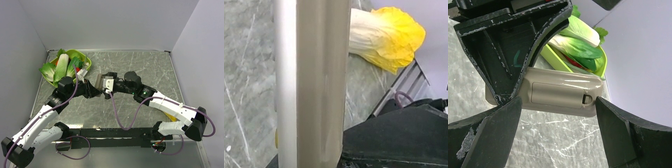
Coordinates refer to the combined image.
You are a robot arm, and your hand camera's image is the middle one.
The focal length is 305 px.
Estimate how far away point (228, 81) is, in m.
0.406
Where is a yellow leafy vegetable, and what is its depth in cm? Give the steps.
Location: (386, 35)
Endpoints: (369, 62), (396, 7)
Size in the image = sqrt((396 - 369)^2 + (62 - 7)^2) = 61 px
Actual size ≈ 11.9 cm
Depth = focal length * actual size / size in the image = 305 * 11.9 / 61 = 59.5 cm
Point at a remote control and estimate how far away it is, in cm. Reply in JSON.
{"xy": [310, 90], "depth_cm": 8.6}
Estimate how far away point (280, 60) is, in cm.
8.4
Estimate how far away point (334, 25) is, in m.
0.085
